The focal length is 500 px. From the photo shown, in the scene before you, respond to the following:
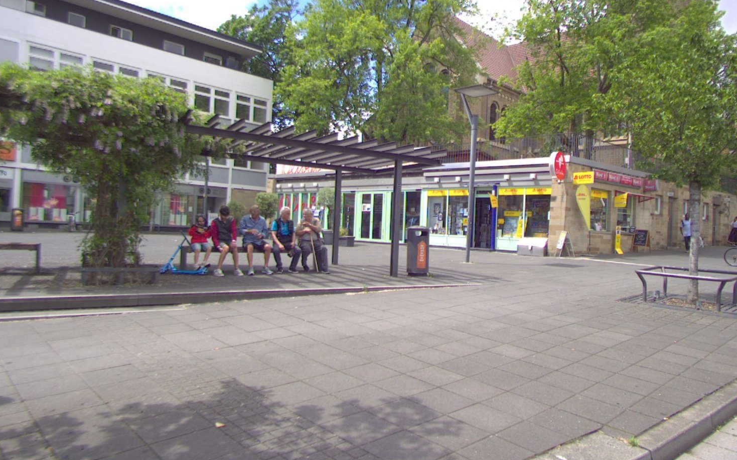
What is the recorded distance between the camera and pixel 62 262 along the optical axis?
34.5 feet

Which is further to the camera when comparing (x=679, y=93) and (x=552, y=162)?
(x=552, y=162)

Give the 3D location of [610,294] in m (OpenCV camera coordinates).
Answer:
(4.46, 1.14, 8.95)

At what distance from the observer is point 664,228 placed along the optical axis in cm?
2253

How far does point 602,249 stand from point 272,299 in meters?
16.2

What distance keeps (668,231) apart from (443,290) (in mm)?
19196

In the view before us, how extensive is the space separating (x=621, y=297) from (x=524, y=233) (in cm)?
1117

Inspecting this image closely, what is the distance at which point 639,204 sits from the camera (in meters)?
21.1

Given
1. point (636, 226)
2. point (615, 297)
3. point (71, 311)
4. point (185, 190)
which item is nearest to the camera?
point (71, 311)

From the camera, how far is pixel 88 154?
23.7 feet

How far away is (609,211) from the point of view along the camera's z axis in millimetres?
20049

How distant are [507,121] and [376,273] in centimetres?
1633

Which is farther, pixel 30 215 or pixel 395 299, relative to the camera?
pixel 30 215

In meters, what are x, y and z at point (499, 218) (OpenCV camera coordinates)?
(5.45, -0.45, 20.43)

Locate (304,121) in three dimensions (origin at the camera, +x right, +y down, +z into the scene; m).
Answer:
(-4.00, -6.68, 32.13)

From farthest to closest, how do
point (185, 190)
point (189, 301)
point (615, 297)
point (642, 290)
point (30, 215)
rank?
1. point (185, 190)
2. point (30, 215)
3. point (642, 290)
4. point (615, 297)
5. point (189, 301)

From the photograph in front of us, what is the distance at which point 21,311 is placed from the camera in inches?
239

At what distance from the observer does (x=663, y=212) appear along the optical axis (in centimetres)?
2232

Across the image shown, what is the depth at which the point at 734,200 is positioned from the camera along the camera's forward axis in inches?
1068

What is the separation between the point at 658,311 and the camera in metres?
7.37

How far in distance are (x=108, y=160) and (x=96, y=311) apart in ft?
8.23

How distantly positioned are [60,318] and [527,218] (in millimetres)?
17118

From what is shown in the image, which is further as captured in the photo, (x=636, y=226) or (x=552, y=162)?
(x=636, y=226)
